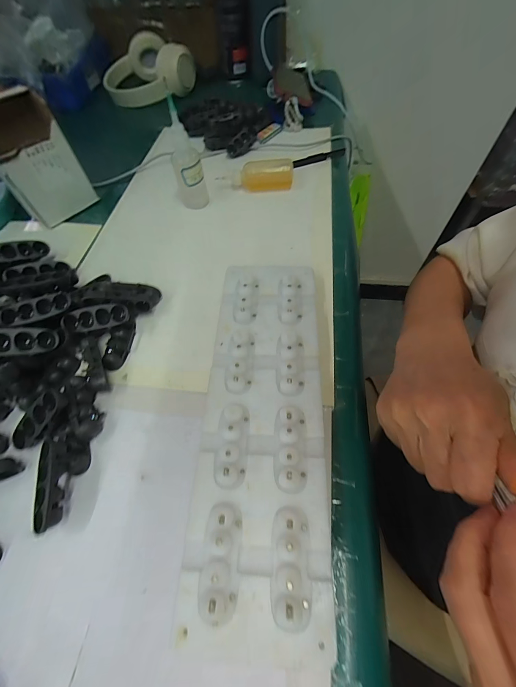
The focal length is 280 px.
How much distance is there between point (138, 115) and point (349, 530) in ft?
2.67

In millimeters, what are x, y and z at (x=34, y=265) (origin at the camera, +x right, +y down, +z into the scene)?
(-259, -91, 329)

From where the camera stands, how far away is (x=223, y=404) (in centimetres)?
24.3

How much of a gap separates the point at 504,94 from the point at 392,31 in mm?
432

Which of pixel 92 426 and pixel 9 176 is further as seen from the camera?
pixel 9 176

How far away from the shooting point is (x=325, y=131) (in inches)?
20.42

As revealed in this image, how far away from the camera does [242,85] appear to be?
2.169 feet

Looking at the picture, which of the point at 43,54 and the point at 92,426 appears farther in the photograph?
the point at 43,54

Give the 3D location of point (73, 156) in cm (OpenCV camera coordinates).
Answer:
(-24.8, -25.2, 38.2)

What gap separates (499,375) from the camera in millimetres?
217

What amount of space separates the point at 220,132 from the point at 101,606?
63.6 cm

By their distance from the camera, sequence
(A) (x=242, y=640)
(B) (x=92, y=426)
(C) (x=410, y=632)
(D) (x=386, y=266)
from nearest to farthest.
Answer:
(A) (x=242, y=640)
(B) (x=92, y=426)
(C) (x=410, y=632)
(D) (x=386, y=266)

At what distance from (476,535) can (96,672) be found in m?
0.24

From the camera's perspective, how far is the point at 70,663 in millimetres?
181

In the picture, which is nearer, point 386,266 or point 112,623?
point 112,623

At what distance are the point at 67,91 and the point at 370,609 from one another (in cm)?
91.9

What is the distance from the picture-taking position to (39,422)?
236mm

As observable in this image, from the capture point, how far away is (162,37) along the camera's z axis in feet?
2.12

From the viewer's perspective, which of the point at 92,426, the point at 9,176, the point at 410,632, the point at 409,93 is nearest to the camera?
the point at 92,426

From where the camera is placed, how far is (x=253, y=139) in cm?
48.2

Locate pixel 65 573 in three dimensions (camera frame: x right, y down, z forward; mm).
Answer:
(-140, 167, 206)

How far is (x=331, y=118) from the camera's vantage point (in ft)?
1.87

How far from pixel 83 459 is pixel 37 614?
9.9 cm
